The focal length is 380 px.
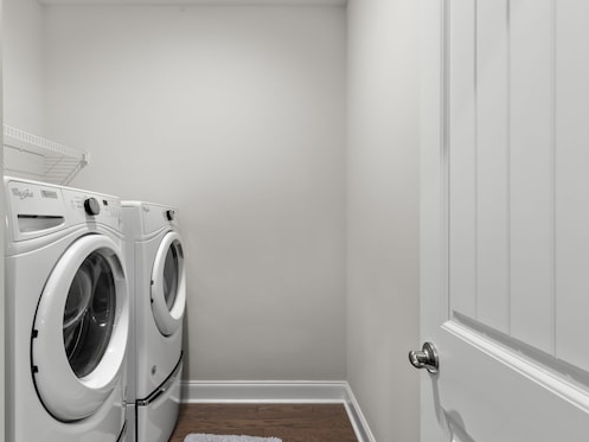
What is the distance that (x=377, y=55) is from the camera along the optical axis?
65.7 inches

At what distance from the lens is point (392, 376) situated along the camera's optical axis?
1476mm

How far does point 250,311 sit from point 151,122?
1.33m

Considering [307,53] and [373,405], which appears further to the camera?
[307,53]

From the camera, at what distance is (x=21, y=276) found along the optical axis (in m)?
0.89

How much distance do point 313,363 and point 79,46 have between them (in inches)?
96.6

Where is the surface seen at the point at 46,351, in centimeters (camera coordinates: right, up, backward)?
(-63, -33, -94)

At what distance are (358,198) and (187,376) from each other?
4.94 feet

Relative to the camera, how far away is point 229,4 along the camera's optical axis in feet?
7.61

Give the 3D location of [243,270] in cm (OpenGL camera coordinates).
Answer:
(-32, -31, -238)

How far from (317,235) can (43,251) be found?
1650mm

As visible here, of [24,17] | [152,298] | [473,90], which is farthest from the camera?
[24,17]

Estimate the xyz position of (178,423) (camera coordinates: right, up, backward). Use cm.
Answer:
(-64, -111, -206)

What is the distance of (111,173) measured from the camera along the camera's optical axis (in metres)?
2.31

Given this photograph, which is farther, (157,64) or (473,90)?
(157,64)

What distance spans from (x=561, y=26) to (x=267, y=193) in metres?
2.00

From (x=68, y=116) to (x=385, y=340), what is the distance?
87.6 inches

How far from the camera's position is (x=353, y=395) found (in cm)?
218

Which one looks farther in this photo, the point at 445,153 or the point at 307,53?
the point at 307,53

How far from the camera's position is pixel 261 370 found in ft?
7.79

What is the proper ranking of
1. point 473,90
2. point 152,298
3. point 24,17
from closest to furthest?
point 473,90 < point 152,298 < point 24,17

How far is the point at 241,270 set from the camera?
2.38m

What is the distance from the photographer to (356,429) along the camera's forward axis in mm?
2028
